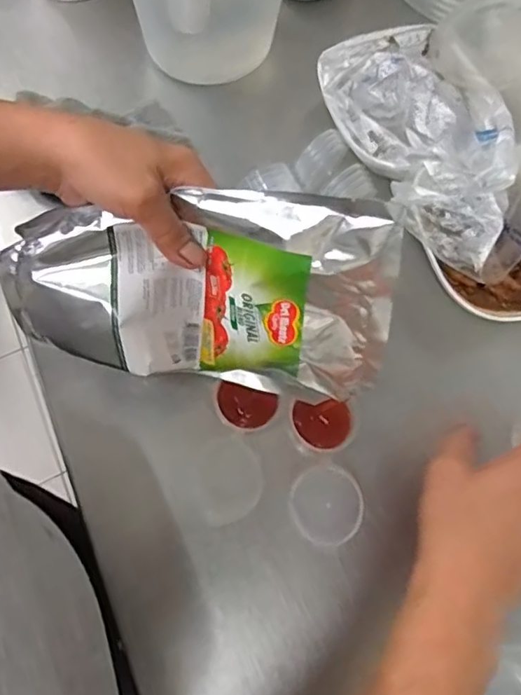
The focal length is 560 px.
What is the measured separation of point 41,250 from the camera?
344 millimetres

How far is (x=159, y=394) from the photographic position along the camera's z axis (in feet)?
1.443

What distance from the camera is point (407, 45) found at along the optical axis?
498mm

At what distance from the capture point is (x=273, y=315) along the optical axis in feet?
1.105

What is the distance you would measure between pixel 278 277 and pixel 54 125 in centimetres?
15.4

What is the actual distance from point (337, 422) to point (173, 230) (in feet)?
0.628

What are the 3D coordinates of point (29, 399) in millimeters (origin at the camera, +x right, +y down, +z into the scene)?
(-575, 120, 1409)

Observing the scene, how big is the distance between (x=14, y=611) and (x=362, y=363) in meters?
0.220

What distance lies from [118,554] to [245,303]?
0.854 ft

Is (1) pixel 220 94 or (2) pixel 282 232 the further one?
(1) pixel 220 94

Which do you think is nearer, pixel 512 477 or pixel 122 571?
pixel 512 477

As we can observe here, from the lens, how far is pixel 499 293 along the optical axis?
44.8 centimetres

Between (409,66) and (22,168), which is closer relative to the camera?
(22,168)

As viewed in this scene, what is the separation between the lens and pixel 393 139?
447 mm

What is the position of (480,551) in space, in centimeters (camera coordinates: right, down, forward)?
(11.1, 9.9, 31.2)

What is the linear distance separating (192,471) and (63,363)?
12.9 centimetres

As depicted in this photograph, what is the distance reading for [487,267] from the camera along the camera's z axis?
1.442ft

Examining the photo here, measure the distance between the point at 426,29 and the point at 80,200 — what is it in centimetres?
37.6

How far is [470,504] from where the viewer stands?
12.71 inches

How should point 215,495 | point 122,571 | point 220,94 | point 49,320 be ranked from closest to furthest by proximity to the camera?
point 49,320 < point 215,495 < point 122,571 < point 220,94

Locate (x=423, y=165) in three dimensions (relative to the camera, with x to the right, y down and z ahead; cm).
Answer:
(13.8, -15.5, 46.1)

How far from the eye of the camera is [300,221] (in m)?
0.312

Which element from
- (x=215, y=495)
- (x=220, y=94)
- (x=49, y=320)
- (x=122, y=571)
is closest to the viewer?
(x=49, y=320)
